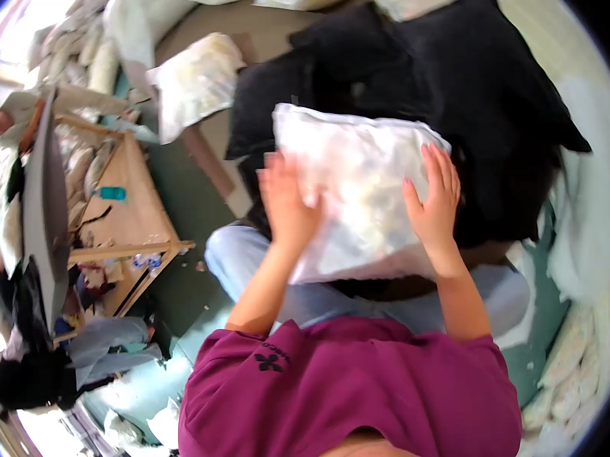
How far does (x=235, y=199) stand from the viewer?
0.706 m

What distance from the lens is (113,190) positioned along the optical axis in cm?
99.9

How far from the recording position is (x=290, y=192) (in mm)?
349

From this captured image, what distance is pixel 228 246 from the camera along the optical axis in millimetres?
515

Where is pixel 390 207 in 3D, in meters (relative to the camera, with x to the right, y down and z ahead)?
(0.147, -0.036, 0.383)

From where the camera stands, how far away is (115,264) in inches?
40.80

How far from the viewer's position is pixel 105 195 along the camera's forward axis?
956 millimetres

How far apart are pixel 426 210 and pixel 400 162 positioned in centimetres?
11.7

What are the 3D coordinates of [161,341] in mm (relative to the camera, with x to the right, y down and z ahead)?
(-964, 775, 1234)

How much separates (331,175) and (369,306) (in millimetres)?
329

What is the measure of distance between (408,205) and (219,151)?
0.613 m

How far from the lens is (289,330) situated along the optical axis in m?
0.371

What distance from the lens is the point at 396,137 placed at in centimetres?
40.1

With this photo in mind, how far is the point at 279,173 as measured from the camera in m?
0.351

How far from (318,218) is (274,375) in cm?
24.0

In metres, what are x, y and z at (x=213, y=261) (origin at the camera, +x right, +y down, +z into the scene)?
(-0.221, 0.081, 0.534)
